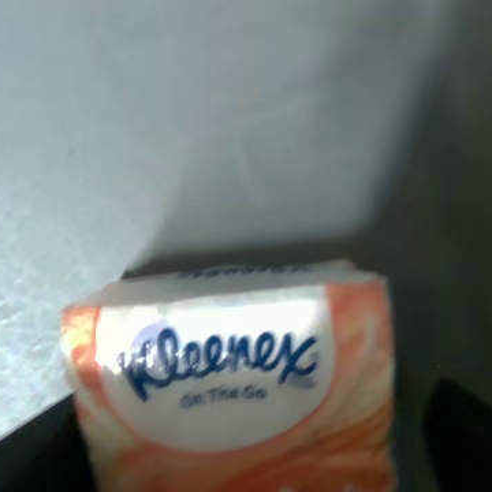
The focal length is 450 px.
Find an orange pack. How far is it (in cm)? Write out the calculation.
Position in the image: (230, 357)
Edge pixels: (70, 380), (393, 376)
Span in pixels = sqrt((393 - 70)^2 + (380 - 376)^2) = 323 px
Physical span: about 5.0 cm
Depth = focal length * physical span / span in pixels = 450 * 5.0 / 323 = 7.0 cm
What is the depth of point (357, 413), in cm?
6.8
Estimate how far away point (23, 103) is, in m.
0.089
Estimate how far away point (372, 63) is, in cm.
9.6
